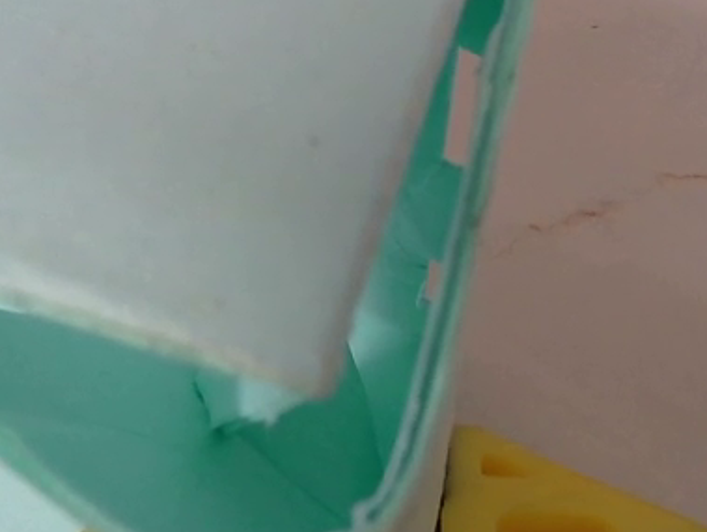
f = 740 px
The spot at x=637, y=478 lies at roughly 12.5 centimeters from the camera.
The distance from the camera to the spot at x=706, y=359 comes out to 13.0 centimeters.
The range from the camera to the spot at x=704, y=53 is 14.8 centimeters.
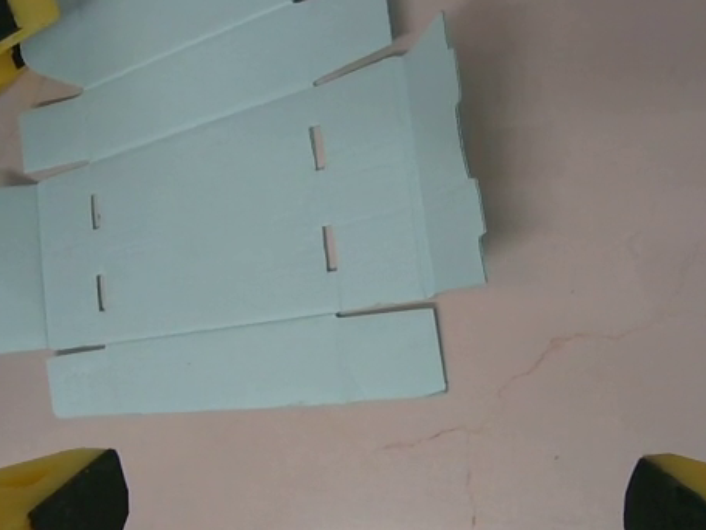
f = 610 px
The spot at x=394, y=273 lies at roughly 24.9 centimeters from the camera.
The distance from the camera to the spot at x=491, y=82 comes out to 23.2 centimeters.
The range from the camera to the spot at x=344, y=408 is 25.8 centimeters.
